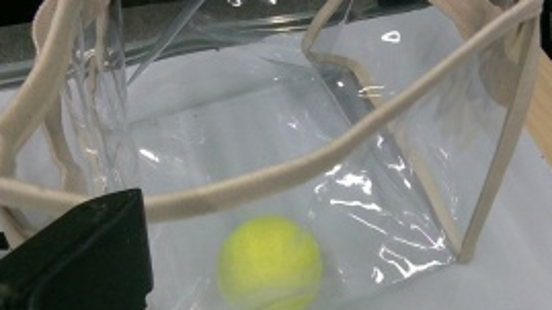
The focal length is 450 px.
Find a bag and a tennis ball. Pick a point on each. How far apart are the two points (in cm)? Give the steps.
Bag: at (308, 120), depth ≈ 39.5 cm
Tennis ball: at (269, 263), depth ≈ 26.4 cm
Difference in the image plane ≈ 10.3 cm
Depth difference = 39.5 - 26.4 = 13.1 cm
Distance = √(difference in the image plane² + depth difference²) = √(10.3² + 13.1²) = 16.7 cm
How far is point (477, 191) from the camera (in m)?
0.369
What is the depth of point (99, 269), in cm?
6.8
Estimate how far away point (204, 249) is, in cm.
33.1
